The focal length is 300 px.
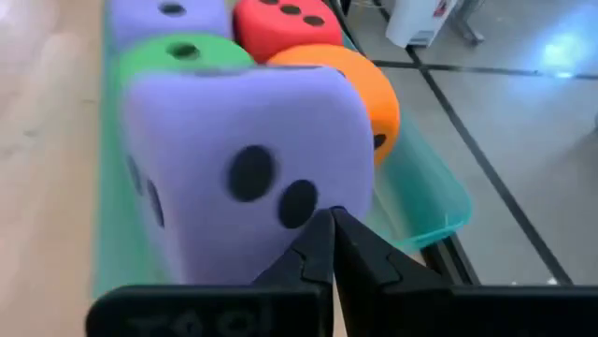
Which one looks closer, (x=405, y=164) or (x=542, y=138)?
(x=405, y=164)

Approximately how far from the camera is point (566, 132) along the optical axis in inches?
69.56

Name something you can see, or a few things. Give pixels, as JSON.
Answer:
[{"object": "tilted purple die", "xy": [242, 160]}]

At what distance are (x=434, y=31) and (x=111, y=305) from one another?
2309 mm

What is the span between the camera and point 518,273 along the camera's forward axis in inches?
46.59

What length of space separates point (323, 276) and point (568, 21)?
3924 mm

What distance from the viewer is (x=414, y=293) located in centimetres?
4.4

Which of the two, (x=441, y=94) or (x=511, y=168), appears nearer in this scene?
(x=511, y=168)

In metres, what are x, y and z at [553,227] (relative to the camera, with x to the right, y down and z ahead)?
(1.110, 0.239, 1.331)

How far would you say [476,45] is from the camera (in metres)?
2.22

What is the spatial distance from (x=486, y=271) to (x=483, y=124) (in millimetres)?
874

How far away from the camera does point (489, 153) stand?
5.074ft

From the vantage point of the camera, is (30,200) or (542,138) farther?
(542,138)

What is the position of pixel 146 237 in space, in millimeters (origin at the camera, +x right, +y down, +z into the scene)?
(-96, 40, 186)

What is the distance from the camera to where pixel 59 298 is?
0.16 metres

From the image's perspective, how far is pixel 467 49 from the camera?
216.1 centimetres

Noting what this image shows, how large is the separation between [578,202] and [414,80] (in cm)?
102.4

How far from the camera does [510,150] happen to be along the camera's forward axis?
5.200 ft
